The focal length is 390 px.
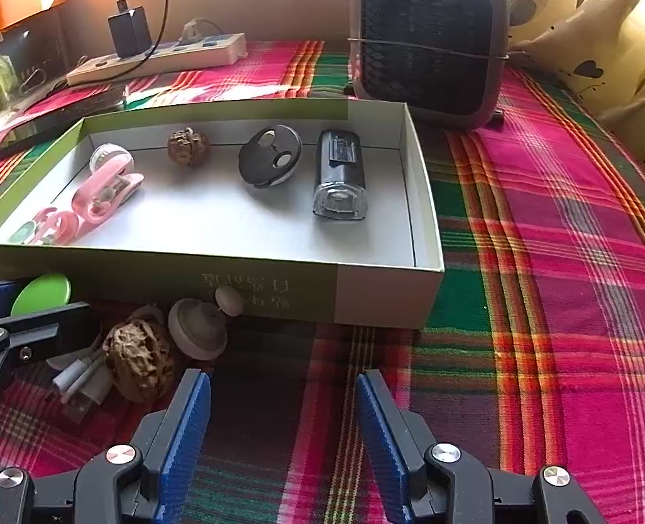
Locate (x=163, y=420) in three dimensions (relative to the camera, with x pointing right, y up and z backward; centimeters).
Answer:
(-3.9, -3.9, -8.4)

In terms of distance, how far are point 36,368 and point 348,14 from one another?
1.826 feet

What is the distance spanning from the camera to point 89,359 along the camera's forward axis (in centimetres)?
13.1

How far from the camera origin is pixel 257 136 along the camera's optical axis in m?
0.23

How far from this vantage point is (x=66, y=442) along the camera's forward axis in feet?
0.38

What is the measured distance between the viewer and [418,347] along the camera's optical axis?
0.15m

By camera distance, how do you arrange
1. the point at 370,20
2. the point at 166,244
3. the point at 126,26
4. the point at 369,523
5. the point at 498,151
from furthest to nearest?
the point at 126,26 → the point at 498,151 → the point at 370,20 → the point at 166,244 → the point at 369,523

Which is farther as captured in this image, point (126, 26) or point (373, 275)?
point (126, 26)

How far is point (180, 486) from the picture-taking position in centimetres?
7.2

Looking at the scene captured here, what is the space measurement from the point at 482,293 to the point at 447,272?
2.0 cm

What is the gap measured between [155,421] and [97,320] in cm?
7.1

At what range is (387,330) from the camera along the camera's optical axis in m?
0.16

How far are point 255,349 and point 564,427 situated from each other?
0.13 m

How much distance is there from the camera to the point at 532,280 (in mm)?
174

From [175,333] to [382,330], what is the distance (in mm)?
82

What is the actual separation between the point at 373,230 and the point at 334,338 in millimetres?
66

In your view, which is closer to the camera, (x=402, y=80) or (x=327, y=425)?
(x=327, y=425)

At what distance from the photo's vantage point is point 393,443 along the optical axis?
0.271 feet

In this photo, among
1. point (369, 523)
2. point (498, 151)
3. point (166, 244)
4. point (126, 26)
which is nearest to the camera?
point (369, 523)

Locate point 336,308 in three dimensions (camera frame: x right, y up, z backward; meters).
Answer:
(0.005, -0.018, -0.147)

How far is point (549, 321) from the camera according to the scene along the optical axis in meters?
0.16

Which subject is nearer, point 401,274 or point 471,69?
point 401,274

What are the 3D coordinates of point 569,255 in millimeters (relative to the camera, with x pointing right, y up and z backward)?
(141, 5, -188)
